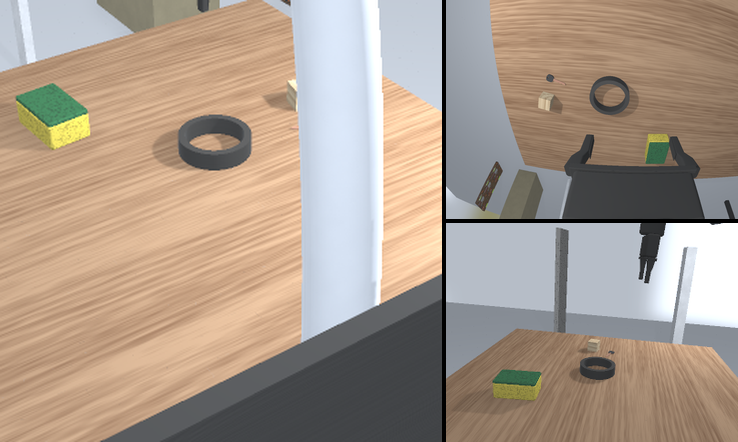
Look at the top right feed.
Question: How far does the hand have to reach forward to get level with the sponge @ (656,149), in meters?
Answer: About 0.227 m along the axis.

